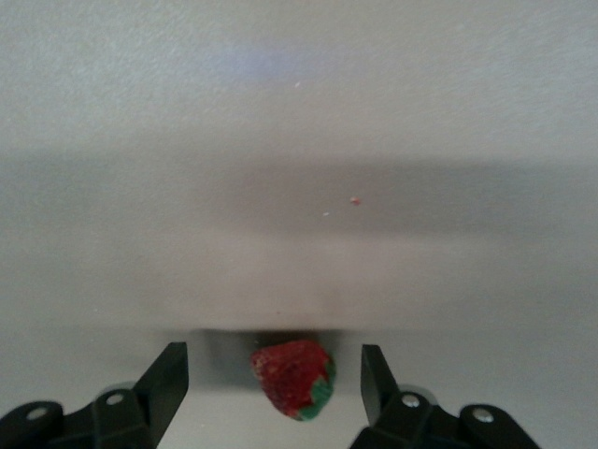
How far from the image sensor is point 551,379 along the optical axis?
16.7 centimetres

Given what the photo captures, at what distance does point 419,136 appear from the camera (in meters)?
0.138

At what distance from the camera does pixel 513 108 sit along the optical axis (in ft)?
0.443

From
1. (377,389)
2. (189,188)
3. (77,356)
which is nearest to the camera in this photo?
(377,389)

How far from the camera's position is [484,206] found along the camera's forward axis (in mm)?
146

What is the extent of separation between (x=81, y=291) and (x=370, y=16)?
161mm

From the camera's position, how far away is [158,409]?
4.79 inches

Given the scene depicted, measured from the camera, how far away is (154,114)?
0.449ft

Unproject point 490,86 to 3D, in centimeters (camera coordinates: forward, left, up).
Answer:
(13.3, -7.0, 5.2)

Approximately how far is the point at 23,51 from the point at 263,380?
0.508 feet

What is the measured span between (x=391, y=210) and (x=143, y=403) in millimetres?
112

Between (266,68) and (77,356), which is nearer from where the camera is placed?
(266,68)

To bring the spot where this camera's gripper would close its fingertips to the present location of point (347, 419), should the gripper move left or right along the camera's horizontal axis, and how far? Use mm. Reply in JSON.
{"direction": "right", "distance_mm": 33}

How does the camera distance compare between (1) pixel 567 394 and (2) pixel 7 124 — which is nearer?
(2) pixel 7 124

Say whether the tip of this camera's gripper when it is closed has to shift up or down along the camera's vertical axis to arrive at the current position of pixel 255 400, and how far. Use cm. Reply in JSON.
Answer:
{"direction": "down", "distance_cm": 2.4}

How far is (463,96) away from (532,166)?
0.130 feet

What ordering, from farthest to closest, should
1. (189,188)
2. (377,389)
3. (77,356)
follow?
1. (77,356)
2. (189,188)
3. (377,389)

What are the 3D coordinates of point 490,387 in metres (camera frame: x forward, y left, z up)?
(0.169, -0.089, -0.076)

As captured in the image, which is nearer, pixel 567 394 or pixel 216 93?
pixel 216 93

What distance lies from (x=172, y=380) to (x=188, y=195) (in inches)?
2.79

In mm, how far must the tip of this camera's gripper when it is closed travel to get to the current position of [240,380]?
22

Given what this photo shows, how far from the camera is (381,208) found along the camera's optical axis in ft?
0.480

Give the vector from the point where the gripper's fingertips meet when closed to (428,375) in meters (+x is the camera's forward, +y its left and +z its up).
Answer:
(0.004, -0.070, -0.010)

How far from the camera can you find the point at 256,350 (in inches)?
6.49

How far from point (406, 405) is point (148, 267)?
11.3 centimetres

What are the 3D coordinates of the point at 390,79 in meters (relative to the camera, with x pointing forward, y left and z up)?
(0.133, -0.033, 0.054)

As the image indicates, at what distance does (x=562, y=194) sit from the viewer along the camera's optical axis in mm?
144
